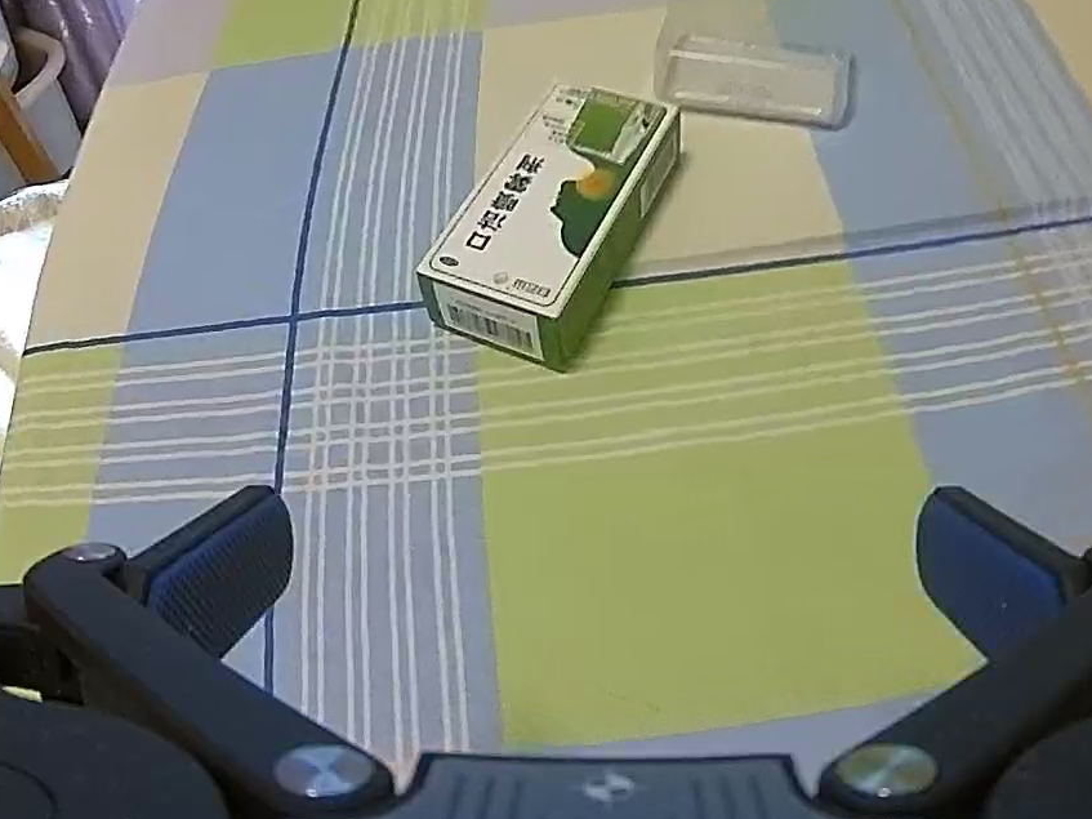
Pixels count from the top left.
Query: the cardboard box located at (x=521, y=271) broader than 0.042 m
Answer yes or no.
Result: Yes
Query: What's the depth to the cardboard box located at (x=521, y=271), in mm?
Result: Roughly 331 mm
